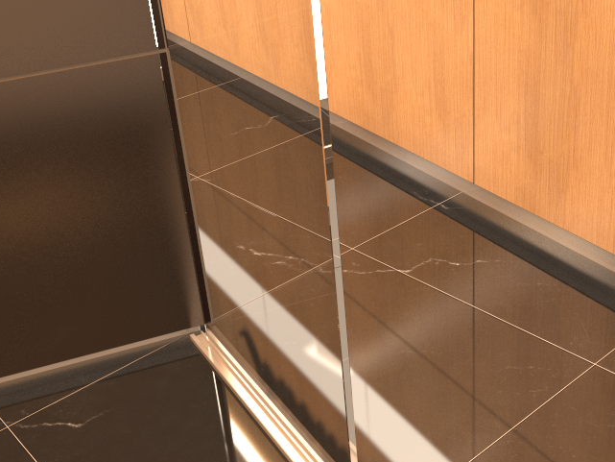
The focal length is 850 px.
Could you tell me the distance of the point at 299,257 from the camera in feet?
5.99

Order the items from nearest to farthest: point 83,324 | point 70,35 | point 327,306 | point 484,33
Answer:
point 327,306
point 70,35
point 83,324
point 484,33

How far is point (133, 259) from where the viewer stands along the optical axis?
2494mm

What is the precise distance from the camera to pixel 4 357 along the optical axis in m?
2.49

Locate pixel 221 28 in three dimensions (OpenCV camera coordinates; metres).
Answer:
(-0.19, -0.44, 1.82)

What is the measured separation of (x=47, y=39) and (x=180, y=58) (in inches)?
14.0

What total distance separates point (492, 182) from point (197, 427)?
4.84ft

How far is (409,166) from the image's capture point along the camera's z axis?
3707 millimetres

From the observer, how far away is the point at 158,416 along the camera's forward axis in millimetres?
2382

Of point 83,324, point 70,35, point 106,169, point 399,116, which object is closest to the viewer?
point 70,35

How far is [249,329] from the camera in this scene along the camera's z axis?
2.28 metres

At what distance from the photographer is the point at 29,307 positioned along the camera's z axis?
245 cm

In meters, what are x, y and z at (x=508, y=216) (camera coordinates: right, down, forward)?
(0.76, -0.05, 3.23)

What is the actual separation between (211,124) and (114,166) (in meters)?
0.43

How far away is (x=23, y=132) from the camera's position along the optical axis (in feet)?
7.32

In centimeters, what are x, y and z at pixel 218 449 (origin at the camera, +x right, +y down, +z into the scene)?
(-24, 57, 225)

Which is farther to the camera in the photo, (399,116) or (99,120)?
(399,116)

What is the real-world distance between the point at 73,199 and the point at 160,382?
0.60 meters

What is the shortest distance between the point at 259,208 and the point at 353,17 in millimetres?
1941

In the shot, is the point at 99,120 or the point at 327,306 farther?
the point at 99,120

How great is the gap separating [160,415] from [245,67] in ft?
3.58

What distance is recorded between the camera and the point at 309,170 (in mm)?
1650

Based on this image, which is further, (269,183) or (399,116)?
(399,116)
